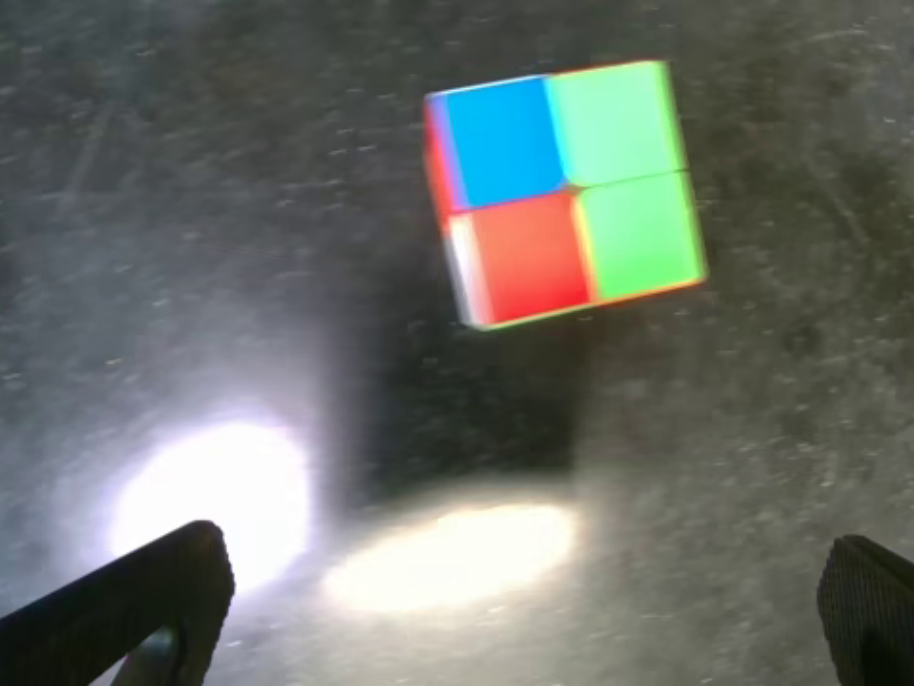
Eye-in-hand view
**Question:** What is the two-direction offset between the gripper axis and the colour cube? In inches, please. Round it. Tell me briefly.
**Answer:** 0 in right and 2 in up, roughly.

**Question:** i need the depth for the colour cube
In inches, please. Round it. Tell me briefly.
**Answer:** Roughly 5 in from the viewpoint.

